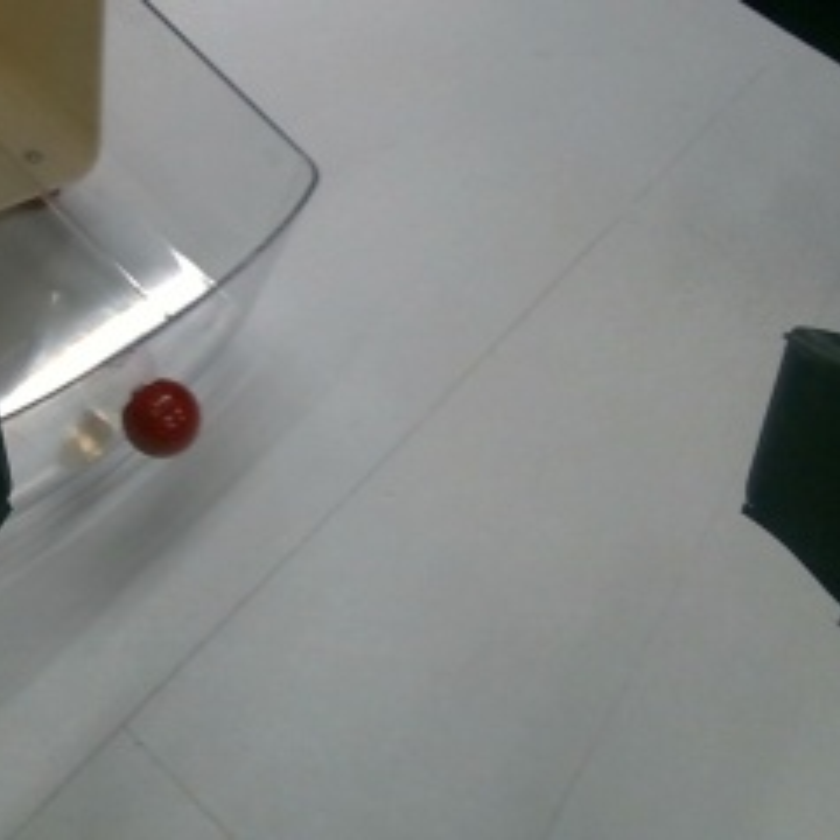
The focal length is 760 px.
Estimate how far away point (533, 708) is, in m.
0.199
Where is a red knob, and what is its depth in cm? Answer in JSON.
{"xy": [162, 411], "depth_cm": 16.3}
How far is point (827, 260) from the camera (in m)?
0.352
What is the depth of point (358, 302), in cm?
25.9
